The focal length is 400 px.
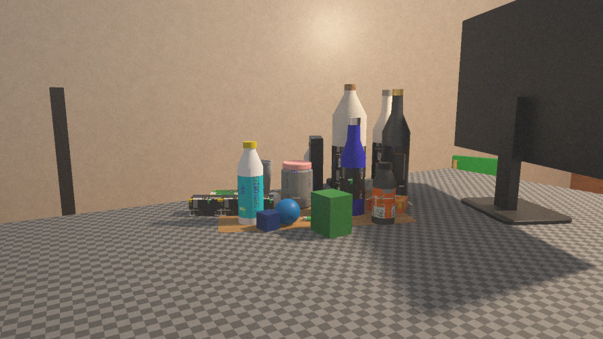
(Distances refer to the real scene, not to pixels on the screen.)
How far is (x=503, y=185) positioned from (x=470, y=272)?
42.4cm

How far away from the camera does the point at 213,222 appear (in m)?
0.90

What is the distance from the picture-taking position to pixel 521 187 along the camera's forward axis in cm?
127.4

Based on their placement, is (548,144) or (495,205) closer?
(548,144)

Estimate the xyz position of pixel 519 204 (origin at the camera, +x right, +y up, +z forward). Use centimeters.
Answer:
(55.5, -9.0, 101.9)

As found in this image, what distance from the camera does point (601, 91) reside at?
28.49 inches

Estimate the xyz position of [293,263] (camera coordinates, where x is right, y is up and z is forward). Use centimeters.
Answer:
(-1.4, -15.8, 67.2)

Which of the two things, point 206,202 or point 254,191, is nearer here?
point 254,191

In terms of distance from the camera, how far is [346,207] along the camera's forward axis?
2.633ft

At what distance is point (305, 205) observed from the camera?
39.50 inches

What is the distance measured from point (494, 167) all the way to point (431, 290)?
7.535ft

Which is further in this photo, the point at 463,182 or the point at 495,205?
the point at 463,182

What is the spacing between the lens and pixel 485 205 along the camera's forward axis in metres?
1.01

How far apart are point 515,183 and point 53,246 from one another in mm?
1003

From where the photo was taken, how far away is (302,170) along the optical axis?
98.8cm

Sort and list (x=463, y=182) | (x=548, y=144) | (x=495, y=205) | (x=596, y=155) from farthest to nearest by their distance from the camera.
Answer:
(x=463, y=182)
(x=495, y=205)
(x=548, y=144)
(x=596, y=155)

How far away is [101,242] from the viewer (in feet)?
2.52

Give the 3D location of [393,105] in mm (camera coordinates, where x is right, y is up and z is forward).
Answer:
(248, 171, 1077)

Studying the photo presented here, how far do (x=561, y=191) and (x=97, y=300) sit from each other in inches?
50.03

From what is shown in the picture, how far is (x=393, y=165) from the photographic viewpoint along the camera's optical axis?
42.38 inches

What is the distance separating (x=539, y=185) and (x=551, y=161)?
509mm

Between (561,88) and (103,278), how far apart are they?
0.92m

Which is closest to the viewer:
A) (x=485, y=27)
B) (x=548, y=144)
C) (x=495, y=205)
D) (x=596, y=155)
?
(x=596, y=155)
